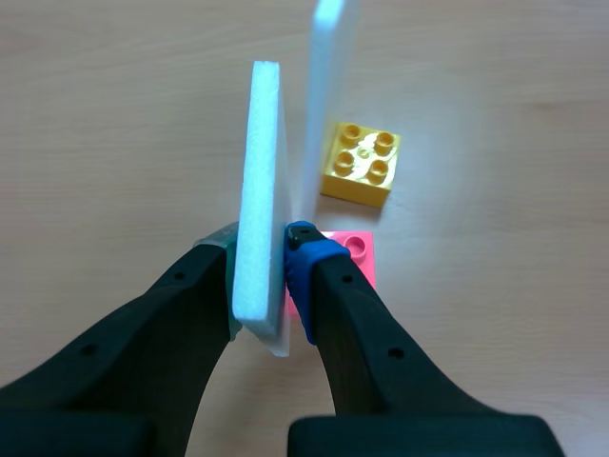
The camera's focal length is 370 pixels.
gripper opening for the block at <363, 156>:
33 mm
